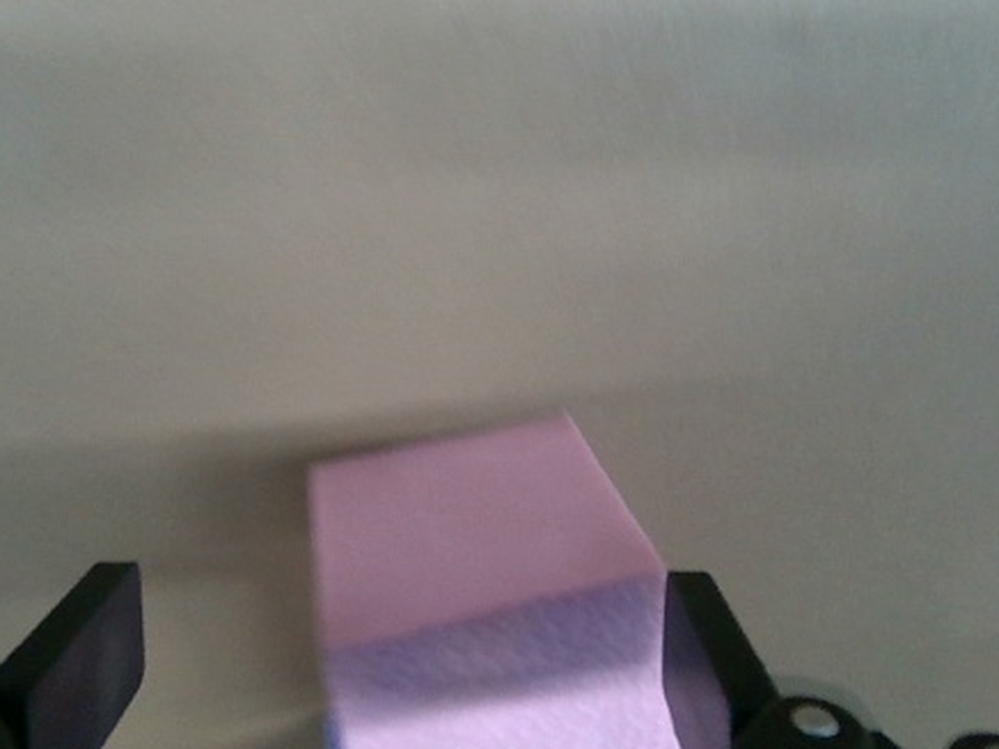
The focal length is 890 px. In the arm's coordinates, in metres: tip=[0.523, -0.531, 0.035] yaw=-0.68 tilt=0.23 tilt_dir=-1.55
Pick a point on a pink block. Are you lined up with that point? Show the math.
Pink block: at (491, 617)
Spot straight below the gripper: (405, 615)
Offset right in the picture ≈ 0.013 m
Offset up in the picture ≈ 0.013 m
Picture right, in the arm's axes = (cos(yaw), sin(yaw)) = (cos(-0.68), sin(-0.68)) = (0.778, -0.629)
Picture up, in the arm's axes = (-sin(yaw), cos(yaw)) = (0.629, 0.778)
Move = offset right * picture right + offset up * picture up = 0.013 * (0.778, -0.629) + 0.013 * (0.629, 0.778) = (0.018, 0.002) m
Goal = tip + move = (0.523, -0.531) + (0.018, 0.002) = (0.541, -0.529) m
Distance to move = sqrt(0.018^2 + 0.002^2) = 0.018 m
Lined up (within 0.02 m)? 0.018 < 0.02, so yes
